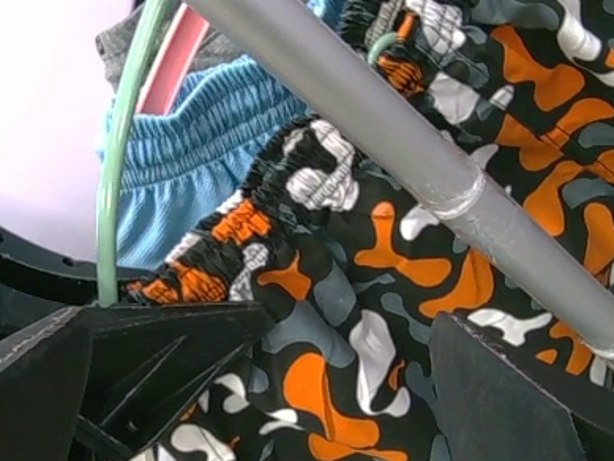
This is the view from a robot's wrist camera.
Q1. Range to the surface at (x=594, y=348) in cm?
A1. 27.7

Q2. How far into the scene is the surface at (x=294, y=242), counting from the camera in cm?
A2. 25.5

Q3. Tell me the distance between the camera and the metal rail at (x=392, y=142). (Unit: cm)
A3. 19.1

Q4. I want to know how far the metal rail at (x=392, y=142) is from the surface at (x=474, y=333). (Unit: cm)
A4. 8.2

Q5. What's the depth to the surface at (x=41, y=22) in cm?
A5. 83.5

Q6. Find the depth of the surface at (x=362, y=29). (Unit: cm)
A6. 24.2

